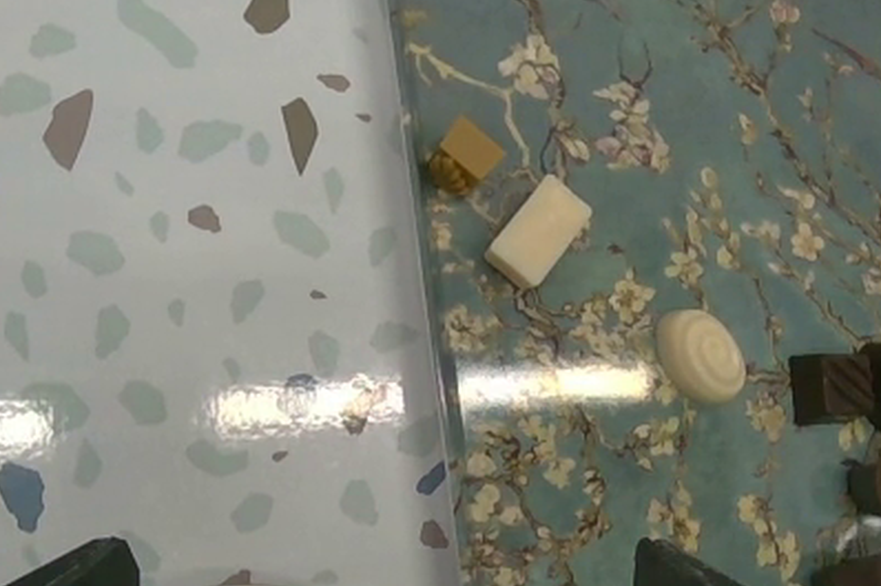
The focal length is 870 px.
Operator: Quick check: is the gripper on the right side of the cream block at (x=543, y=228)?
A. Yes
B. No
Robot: B.
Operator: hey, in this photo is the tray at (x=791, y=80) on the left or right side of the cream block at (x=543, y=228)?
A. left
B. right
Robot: B.
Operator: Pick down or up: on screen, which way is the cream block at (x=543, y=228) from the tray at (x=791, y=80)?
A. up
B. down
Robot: B.
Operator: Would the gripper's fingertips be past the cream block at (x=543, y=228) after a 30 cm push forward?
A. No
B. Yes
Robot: B.
